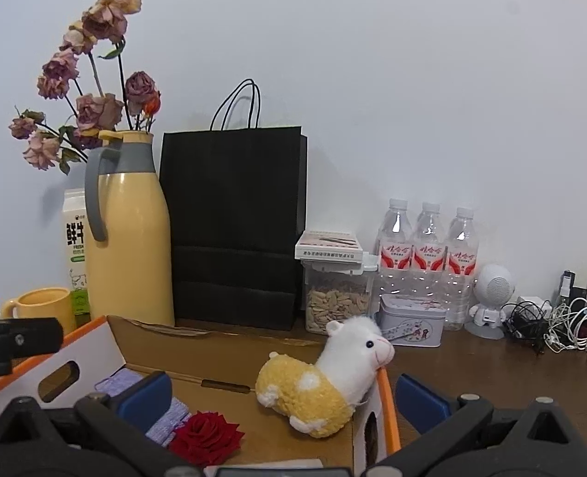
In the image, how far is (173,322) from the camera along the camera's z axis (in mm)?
517

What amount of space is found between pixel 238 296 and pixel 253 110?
0.355 metres

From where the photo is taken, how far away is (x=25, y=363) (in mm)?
235

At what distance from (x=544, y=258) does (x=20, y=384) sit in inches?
33.99

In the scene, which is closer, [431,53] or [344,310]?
[344,310]

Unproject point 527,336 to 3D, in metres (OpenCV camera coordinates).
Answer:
(0.444, 0.164, 0.521)

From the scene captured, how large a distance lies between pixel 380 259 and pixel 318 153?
0.225 m

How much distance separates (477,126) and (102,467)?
71.0 cm

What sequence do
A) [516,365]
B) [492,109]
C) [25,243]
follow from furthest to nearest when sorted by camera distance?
[25,243] > [492,109] > [516,365]

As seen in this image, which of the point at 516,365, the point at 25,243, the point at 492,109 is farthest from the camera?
the point at 25,243

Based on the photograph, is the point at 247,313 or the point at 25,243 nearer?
the point at 247,313

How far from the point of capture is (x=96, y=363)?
331 millimetres

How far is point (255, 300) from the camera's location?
0.554 meters

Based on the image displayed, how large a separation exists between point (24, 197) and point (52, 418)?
3.258 ft

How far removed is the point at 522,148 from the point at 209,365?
0.679m

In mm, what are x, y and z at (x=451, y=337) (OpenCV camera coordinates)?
(284, 167, 549)

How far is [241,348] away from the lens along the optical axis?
358mm

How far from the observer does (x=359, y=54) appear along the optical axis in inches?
23.36

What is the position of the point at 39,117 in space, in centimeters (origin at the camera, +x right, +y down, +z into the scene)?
(-51.8, -27.9, 54.1)

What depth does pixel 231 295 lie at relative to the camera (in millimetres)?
561

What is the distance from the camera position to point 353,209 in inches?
24.97

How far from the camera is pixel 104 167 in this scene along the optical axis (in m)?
0.429

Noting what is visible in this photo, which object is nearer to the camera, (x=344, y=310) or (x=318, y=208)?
(x=344, y=310)
